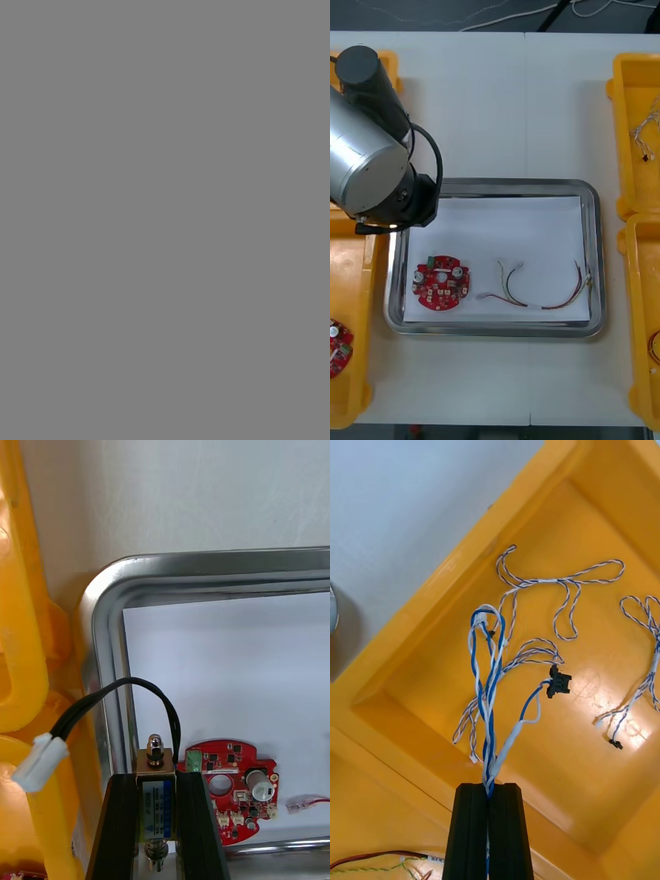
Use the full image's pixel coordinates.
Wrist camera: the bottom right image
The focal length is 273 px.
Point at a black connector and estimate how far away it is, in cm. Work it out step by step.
Pixel: (560, 683)
Endpoints: (548, 680), (568, 684)
Apparent size = √((568 − 548)² + (684 − 680)²) = 20 px
True size ≈ 2.1 cm
Distance = focal length × true size / apparent size = 273 × 2.1 / 20 = 28.7 cm
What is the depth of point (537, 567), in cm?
25.7
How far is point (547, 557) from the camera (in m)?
0.257
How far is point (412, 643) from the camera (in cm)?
25.0
